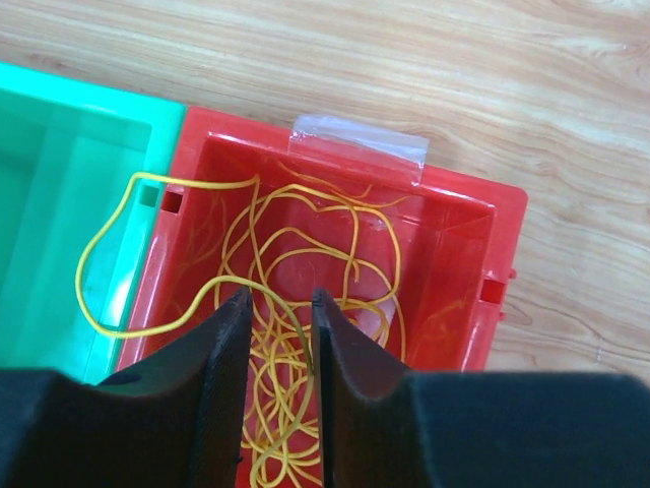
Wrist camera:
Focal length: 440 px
> How far back from the spot at (476,364) is the spot at (44,292) along the optical axis, in metres?
around 0.085 m
> How far back from the spot at (228,458) is the spot at (161,109) along the optical axis, in metres?
around 0.052 m
> How far back from the spot at (186,174) is the spot at (65,52) along the optical axis, in metres?
around 0.088 m
> Report the depth value at the spot at (501,220). In metres, please.
around 0.144 m
> Kindly provide the distance between the spot at (44,292) and the spot at (501,220). In metres, please.
around 0.229 m
